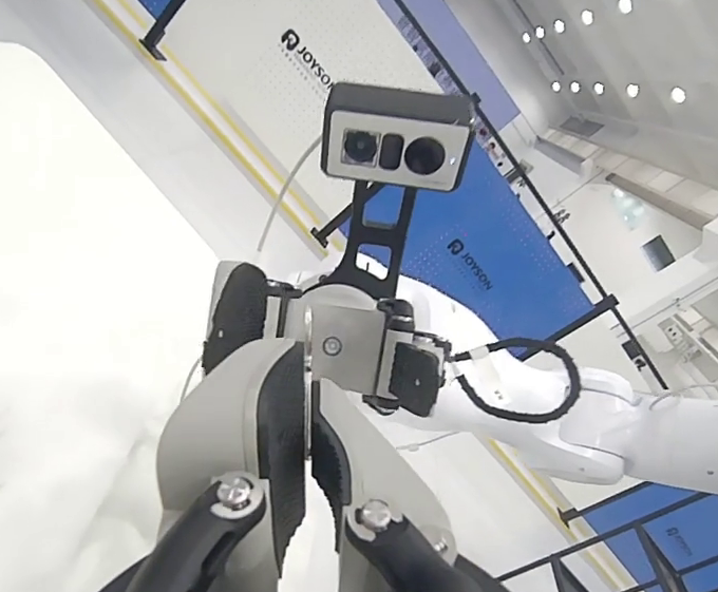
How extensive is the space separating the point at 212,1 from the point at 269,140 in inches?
28.96

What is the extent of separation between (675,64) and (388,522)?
8346mm

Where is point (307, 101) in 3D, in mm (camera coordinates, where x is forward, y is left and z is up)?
(3026, 292, 1072)

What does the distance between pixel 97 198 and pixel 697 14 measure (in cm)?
771.1

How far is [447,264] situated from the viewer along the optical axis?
3325mm

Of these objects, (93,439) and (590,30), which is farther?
(590,30)

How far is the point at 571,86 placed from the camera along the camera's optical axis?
8182mm

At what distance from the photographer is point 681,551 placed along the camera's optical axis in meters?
3.680

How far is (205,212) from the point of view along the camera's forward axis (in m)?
2.362

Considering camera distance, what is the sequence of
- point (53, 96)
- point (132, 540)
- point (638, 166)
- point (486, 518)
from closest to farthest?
point (132, 540), point (53, 96), point (486, 518), point (638, 166)

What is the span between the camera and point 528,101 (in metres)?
8.314

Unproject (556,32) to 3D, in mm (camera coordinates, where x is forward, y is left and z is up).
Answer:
(7923, -2757, 3662)

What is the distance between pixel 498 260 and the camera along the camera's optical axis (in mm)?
3295

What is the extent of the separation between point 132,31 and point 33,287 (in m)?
3.028

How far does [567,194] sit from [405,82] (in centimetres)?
523.5

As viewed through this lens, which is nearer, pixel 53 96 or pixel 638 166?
pixel 53 96

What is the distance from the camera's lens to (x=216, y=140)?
2.973 metres

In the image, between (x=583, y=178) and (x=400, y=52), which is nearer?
(x=400, y=52)

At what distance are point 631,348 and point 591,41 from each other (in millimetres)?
5814

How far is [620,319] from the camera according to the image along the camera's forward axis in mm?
3405

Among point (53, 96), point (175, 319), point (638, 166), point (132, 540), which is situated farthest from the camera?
point (638, 166)

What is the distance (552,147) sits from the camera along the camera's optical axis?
8086 millimetres

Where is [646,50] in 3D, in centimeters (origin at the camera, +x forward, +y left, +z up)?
(708.8, -360.7, 306.5)
